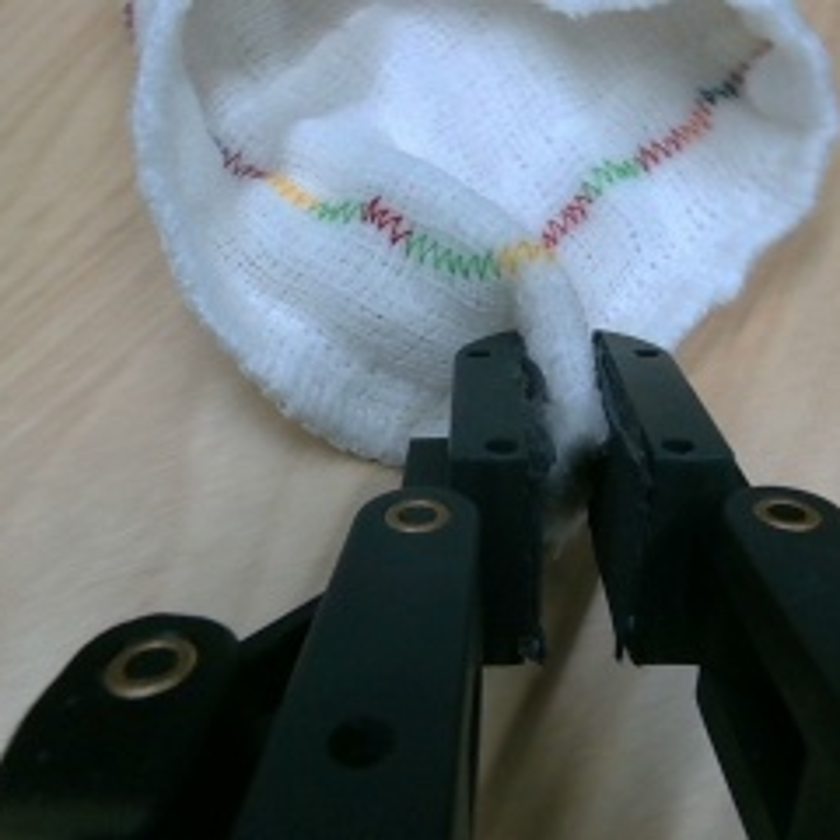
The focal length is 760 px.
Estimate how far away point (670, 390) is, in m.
0.089
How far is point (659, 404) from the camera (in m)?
0.086
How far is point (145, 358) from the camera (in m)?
0.113
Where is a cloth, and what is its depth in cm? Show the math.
Position in the image: (446, 173)
Edge pixels: (162, 231), (782, 231)
Span in the image = 782 - 162 = 620 px
Actual span: about 9.0 cm
Depth = focal length * actual span / span in the image = 760 * 9.0 / 620 = 11.0 cm
